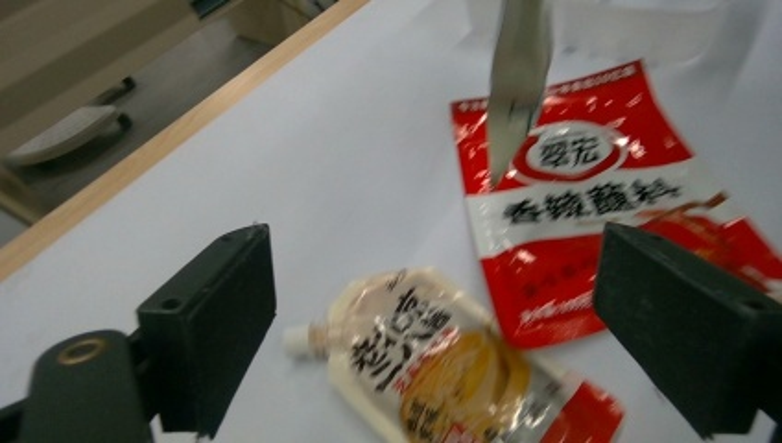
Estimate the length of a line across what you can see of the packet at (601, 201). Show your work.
Actual size ≈ 15.4 cm
Edges: (473, 229), (712, 178)
Size in pixels = √((712 − 473)² + (229 − 178)²) = 244 px
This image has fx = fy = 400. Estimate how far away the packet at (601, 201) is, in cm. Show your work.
Distance from the camera = focal length × actual size ÷ size in pixels = 400 × 15.4 ÷ 244 = 25.2 cm
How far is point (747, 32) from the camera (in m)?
0.335
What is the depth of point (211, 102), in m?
0.498
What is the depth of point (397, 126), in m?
0.359
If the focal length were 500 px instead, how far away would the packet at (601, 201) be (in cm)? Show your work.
Distance from the camera = focal length × actual size ÷ size in pixels = 500 × 15.4 ÷ 244 = 31.6 cm
